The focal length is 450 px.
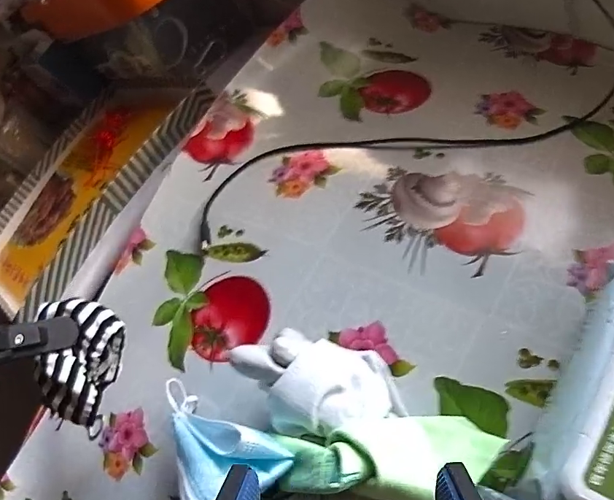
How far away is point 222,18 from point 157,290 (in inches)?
15.42

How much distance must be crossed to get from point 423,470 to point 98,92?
65.8cm

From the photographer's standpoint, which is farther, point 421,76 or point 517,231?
point 421,76

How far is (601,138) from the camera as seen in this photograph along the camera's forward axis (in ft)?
0.99

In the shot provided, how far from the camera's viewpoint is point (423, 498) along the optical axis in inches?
6.37

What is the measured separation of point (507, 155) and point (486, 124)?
4.1 cm

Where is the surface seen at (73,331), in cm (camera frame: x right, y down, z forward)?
(-14.0, 4.1, 24.0)

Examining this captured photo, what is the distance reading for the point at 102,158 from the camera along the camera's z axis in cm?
52.7

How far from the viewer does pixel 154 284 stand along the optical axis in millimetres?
364

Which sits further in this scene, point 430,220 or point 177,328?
point 177,328

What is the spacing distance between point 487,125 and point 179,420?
317mm

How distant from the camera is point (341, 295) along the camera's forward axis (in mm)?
294

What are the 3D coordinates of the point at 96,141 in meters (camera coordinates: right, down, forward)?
(-0.283, -0.161, 0.556)

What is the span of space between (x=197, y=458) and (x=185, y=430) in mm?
21

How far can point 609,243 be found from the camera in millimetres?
251

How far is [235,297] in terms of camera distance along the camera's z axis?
12.78 inches

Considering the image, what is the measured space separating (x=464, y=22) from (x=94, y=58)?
19.09 inches

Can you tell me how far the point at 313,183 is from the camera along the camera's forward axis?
0.36m

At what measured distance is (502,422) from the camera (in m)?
0.21

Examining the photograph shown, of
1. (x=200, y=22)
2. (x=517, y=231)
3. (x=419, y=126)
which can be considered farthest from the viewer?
(x=200, y=22)

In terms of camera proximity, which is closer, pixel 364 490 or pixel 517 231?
pixel 364 490

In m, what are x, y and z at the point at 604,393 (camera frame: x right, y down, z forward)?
(0.124, 0.053, 0.150)

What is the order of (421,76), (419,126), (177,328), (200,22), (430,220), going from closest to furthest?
(430,220)
(177,328)
(419,126)
(421,76)
(200,22)
